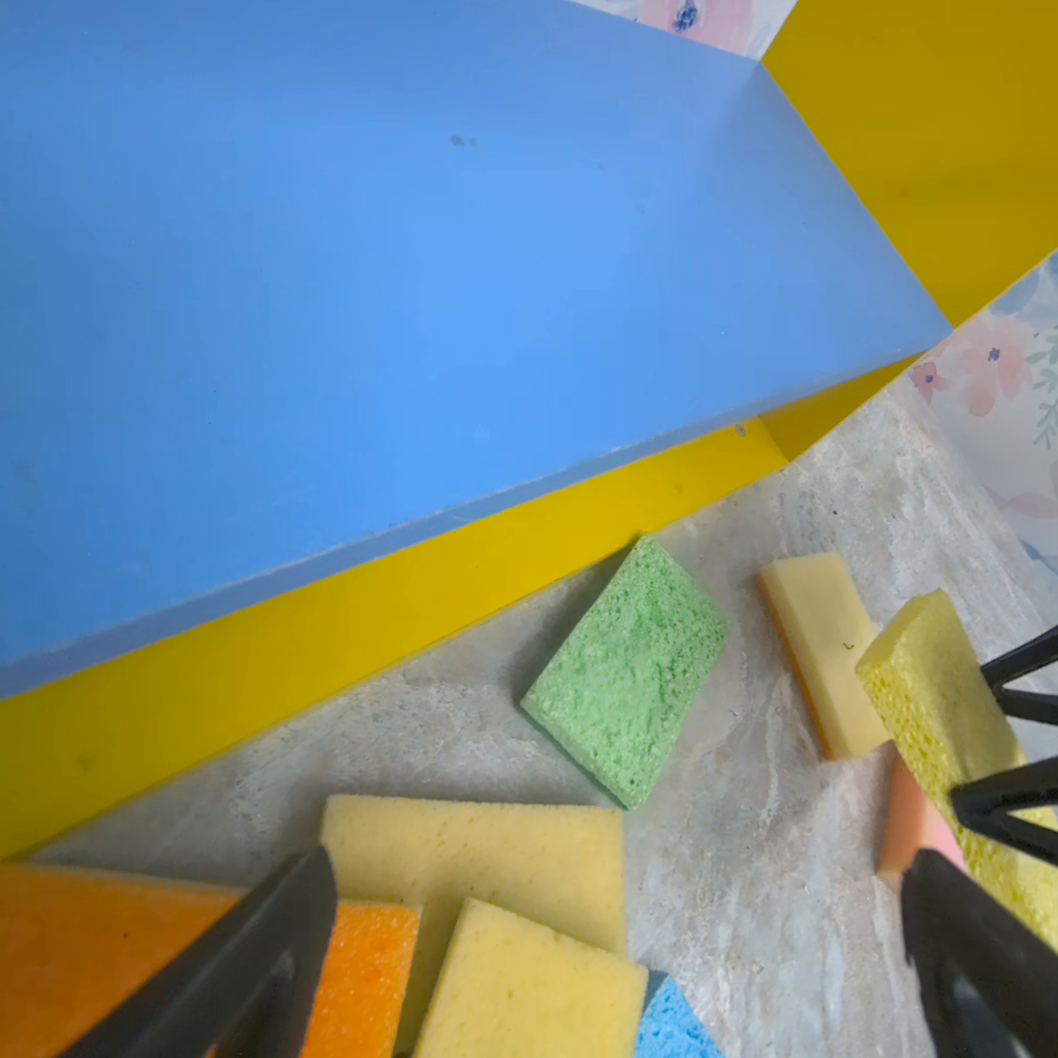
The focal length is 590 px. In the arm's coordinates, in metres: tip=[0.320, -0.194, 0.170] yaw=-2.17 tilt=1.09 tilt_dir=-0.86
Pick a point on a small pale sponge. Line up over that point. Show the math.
Small pale sponge: pixel (532, 994)
Going straight down, the gripper lands at: (424, 919)
Gap right in the picture ≈ 0.035 m
Gap up in the picture ≈ -0.020 m
Picture right, in the arm's axes = (cos(yaw), sin(yaw)) = (cos(-2.17), sin(-2.17)) = (-0.564, -0.826)
Picture up, in the arm's axes = (-sin(yaw), cos(yaw)) = (0.826, -0.564)
Move = gap right × picture right + gap up × picture up = 0.035 × (-0.564, -0.826) + (-0.020) × (0.826, -0.564) = (-0.036, -0.018) m
Target = tip + move = (0.320, -0.194) + (-0.036, -0.018) = (0.284, -0.212) m
Distance to move = √((-0.036)² + (-0.018)²) = 0.040 m
Lined up before the move (within 0.02 m)? 0.040 ≥ 0.02, so no
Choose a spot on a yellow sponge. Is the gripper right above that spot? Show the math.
Yellow sponge: pixel (420, 853)
Going straight down, the gripper lands at: (424, 919)
Gap right in the picture ≈ -0.004 m
Gap up in the picture ≈ 0.018 m
Picture right, in the arm's axes = (cos(yaw), sin(yaw)) = (cos(-2.17), sin(-2.17)) = (-0.564, -0.826)
Picture up, in the arm's axes = (-sin(yaw), cos(yaw)) = (0.826, -0.564)
Move = gap right × picture right + gap up × picture up = -0.004 × (-0.564, -0.826) + 0.018 × (0.826, -0.564) = (0.017, -0.007) m
Target = tip + move = (0.320, -0.194) + (0.017, -0.007) = (0.337, -0.201) m
Distance to move = √(0.017² + (-0.007)²) = 0.018 m
Lined up (within 0.02 m)? 0.018 < 0.02, so yes
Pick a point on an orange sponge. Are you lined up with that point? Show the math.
Orange sponge: pixel (50, 942)
Going straight down, the gripper lands at: (424, 919)
Gap right in the picture ≈ -0.095 m
Gap up in the picture ≈ -0.006 m
Picture right, in the arm's axes = (cos(yaw), sin(yaw)) = (cos(-2.17), sin(-2.17)) = (-0.564, -0.826)
Picture up, in the arm's axes = (-sin(yaw), cos(yaw)) = (0.826, -0.564)
Move = gap right × picture right + gap up × picture up = -0.095 × (-0.564, -0.826) + (-0.006) × (0.826, -0.564) = (0.049, 0.082) m
Target = tip + move = (0.320, -0.194) + (0.049, 0.082) = (0.369, -0.112) m
Distance to move = √(0.049² + 0.082²) = 0.096 m
Lined up (within 0.02 m)? 0.096 ≥ 0.02, so no
